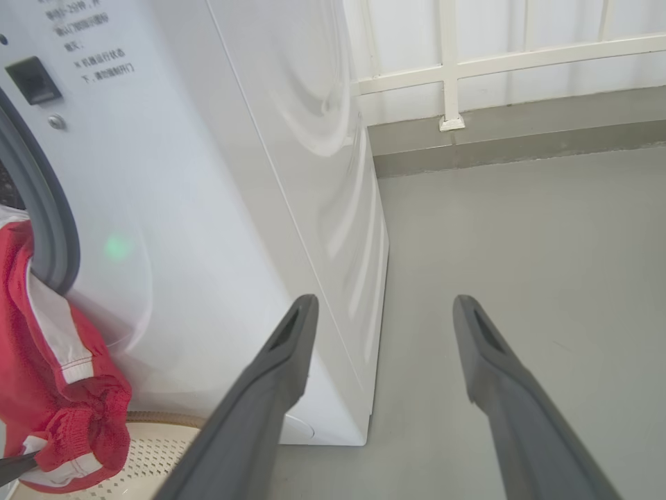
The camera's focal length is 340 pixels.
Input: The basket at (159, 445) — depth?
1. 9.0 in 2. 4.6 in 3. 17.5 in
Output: 3.
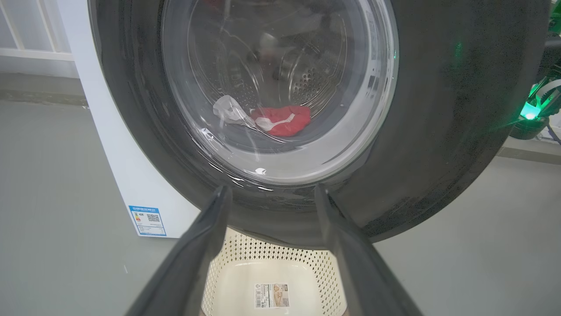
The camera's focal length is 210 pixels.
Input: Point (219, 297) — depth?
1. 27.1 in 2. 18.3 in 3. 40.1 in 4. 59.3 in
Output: 2.
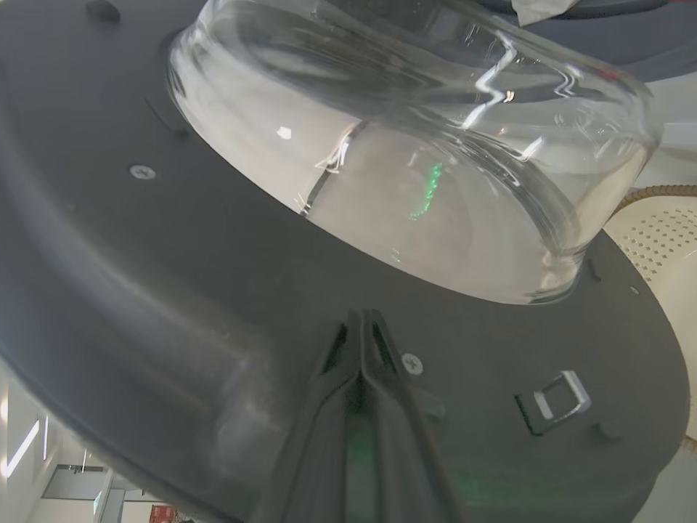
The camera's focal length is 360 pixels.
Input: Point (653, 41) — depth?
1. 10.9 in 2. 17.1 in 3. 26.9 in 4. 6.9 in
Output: 1.
